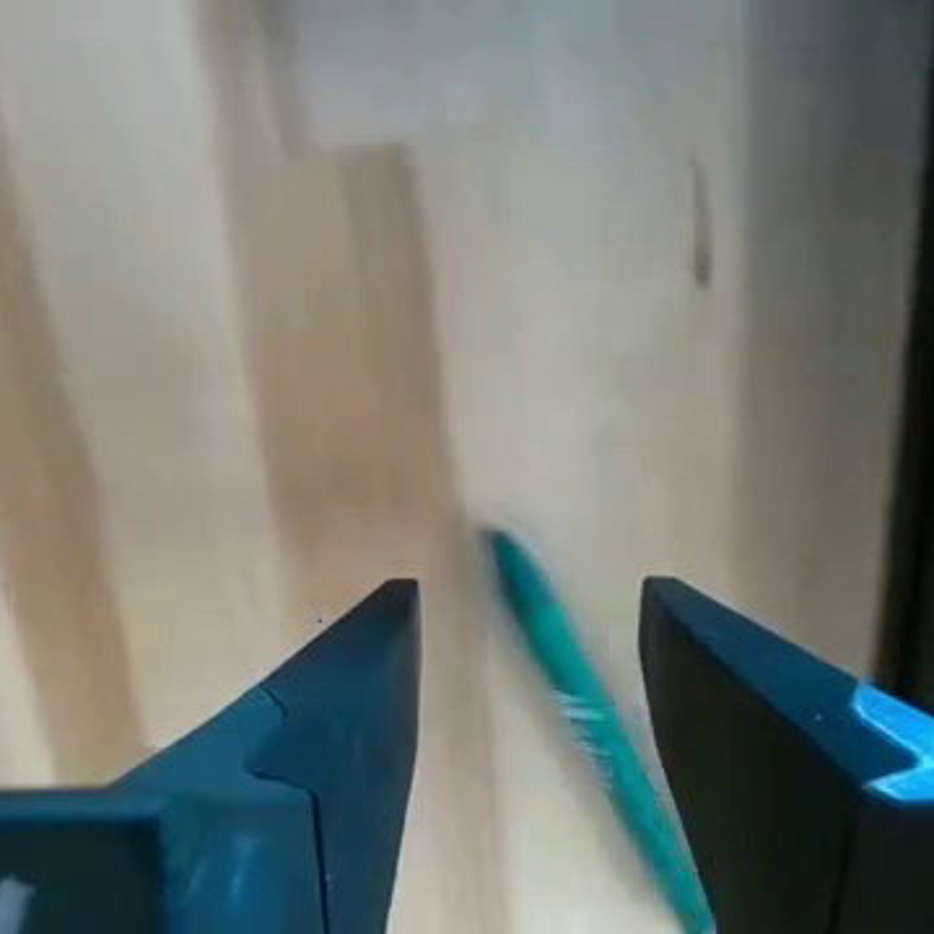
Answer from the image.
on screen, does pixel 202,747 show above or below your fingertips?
Below.

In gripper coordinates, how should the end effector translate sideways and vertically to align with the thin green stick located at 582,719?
Right: 1.0 centimeters, down: 3.7 centimeters.

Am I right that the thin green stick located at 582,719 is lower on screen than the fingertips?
Yes.

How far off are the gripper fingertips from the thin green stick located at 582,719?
Roughly 4.6 centimeters.

